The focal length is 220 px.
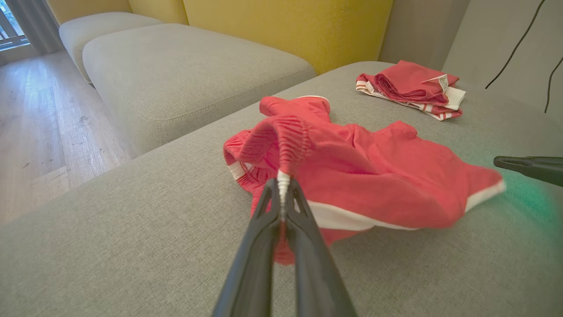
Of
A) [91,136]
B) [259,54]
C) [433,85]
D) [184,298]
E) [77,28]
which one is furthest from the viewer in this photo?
[77,28]

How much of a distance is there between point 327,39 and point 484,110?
0.484 meters

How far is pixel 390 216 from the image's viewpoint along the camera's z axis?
0.135 meters

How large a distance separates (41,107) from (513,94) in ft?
7.977

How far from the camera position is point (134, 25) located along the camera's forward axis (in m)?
1.193

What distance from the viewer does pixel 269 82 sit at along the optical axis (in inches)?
23.41

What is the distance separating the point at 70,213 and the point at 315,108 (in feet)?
1.063

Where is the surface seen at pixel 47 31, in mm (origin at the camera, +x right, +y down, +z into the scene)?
(-2553, -1489, 2156)

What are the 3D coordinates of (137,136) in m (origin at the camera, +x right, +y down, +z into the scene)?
(-0.348, -0.075, 0.511)

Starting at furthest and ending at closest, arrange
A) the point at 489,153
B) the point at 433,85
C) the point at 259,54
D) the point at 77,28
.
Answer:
1. the point at 77,28
2. the point at 259,54
3. the point at 433,85
4. the point at 489,153

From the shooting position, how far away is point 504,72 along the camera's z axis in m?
0.764

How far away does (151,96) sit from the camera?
0.510 meters

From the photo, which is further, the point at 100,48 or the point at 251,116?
the point at 100,48

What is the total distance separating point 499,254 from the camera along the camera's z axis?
0.194 meters

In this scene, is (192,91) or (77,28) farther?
(77,28)

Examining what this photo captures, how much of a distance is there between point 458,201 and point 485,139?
191 millimetres

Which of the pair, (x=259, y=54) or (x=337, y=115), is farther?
(x=259, y=54)

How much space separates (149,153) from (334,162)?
1.004 ft

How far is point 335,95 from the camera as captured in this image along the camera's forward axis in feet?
1.361

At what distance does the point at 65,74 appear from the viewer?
1.677m

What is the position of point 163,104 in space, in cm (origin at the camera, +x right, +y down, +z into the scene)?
(-26.8, -14.5, 48.6)

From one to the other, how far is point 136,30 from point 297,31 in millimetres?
860

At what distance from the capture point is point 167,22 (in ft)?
4.748
